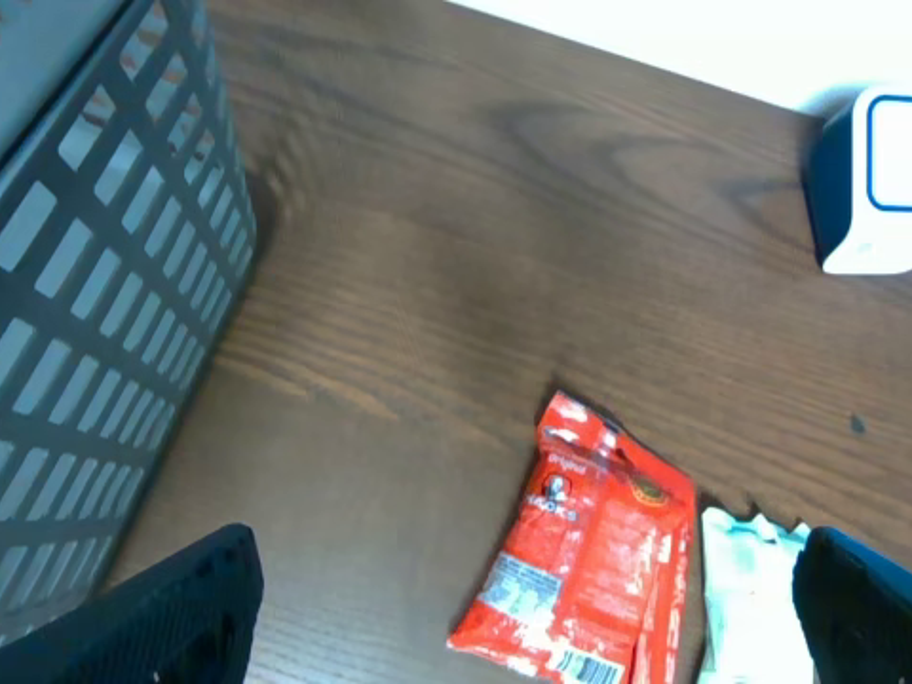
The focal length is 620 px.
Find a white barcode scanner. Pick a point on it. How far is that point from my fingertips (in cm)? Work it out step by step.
Where the fingertips would meet: at (517, 560), depth ≈ 9.5 cm
White barcode scanner: at (884, 164), depth ≈ 44.5 cm
Forward = object depth - fingertip depth = 44.5 - 9.5 = 35.0 cm
Right of the fingertips ≈ 26.3 cm
Down from the fingertips ≈ -16.3 cm
Distance = sqrt(forward^2 + right^2 + down^2) = sqrt(35.0^2 + 26.3^2 + (-16.3)^2) = 46.7 cm
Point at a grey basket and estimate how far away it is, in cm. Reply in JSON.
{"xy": [86, 228], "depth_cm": 20.1}
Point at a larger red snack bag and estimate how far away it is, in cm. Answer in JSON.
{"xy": [576, 614], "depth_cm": 36.2}
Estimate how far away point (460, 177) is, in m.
0.474
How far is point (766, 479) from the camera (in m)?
0.439
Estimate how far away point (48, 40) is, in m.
0.162
